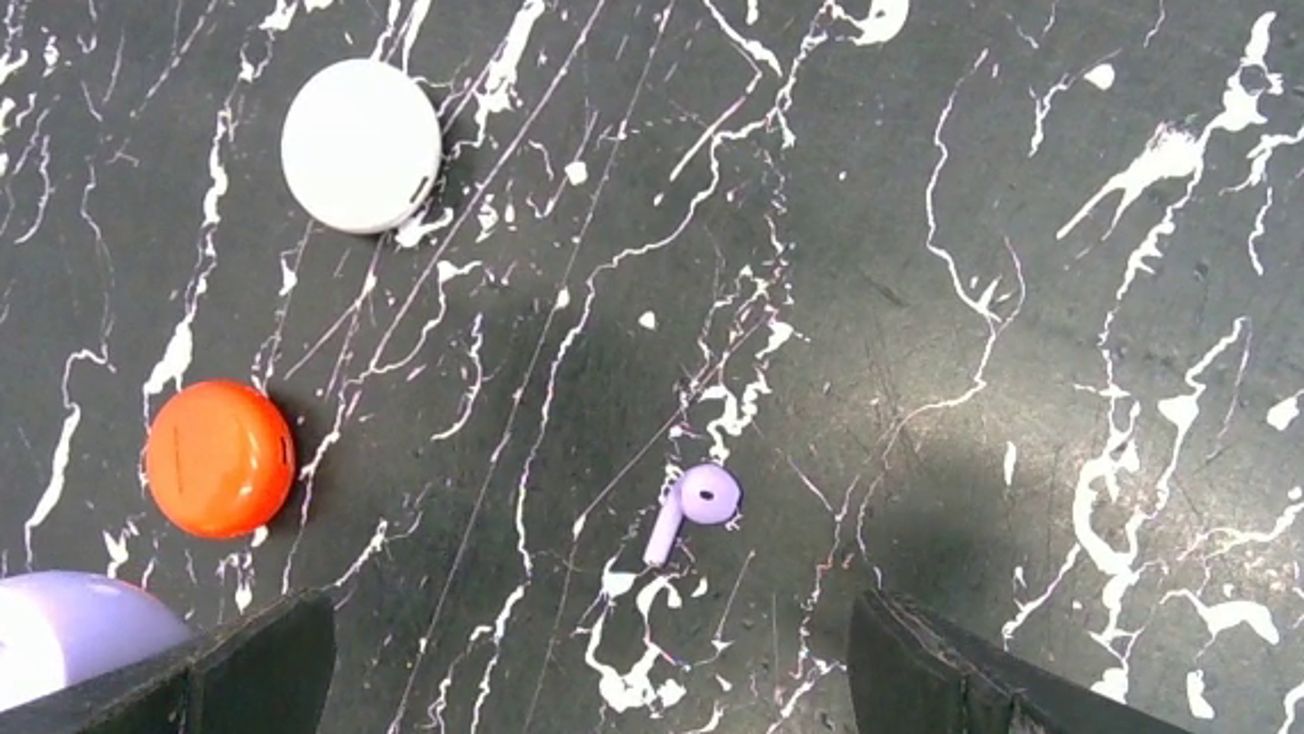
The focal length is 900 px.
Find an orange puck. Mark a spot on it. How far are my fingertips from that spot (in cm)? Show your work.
Where the fingertips would meet: at (588, 606), depth ≈ 14.9 cm
Orange puck: at (218, 456), depth ≈ 27.3 cm
Ahead = object depth − fingertip depth = 27.3 − 14.9 = 12.4 cm
Right of the fingertips ≈ -12.0 cm
Down from the fingertips ≈ -3.2 cm
Straight-line distance = √(ahead² + right² + down²) = √(12.4² + (-12.0)² + (-3.2)²) = 17.5 cm
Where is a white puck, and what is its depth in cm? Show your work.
Pixel: (362, 147)
Edge pixels: (360, 60), (360, 234)
Apparent size = 234 − 60 = 174 px
Real size ≈ 4.9 cm
Depth = focal length × real size / apparent size = 900 × 4.9 / 174 = 25.3 cm
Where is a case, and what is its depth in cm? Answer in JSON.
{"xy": [19, 645], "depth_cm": 9.6}
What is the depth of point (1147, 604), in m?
0.214
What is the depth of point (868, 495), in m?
0.234
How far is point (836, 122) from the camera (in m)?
0.235
